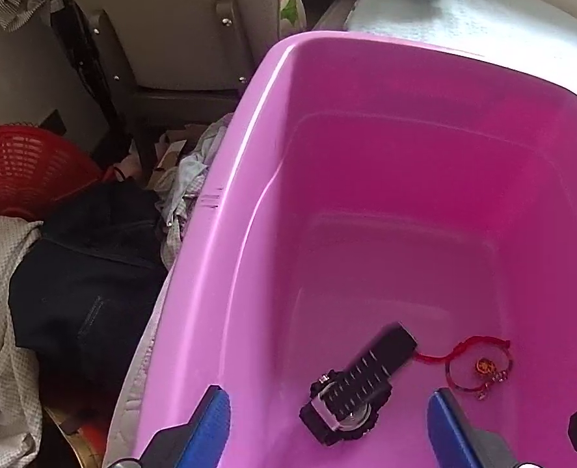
Between the spot at pixel [60, 313] and the spot at pixel [24, 95], the more distant from the lens is the spot at pixel [24, 95].
The 3D distance between the spot at pixel [301, 194] and the spot at pixel [24, 95] comes to 963 millimetres.
The camera's distance to the spot at pixel [52, 81] is greater than its distance to the spot at pixel [381, 212] by 565 millimetres.
Measured from the camera, the spot at pixel [423, 33] is 626 millimetres away.
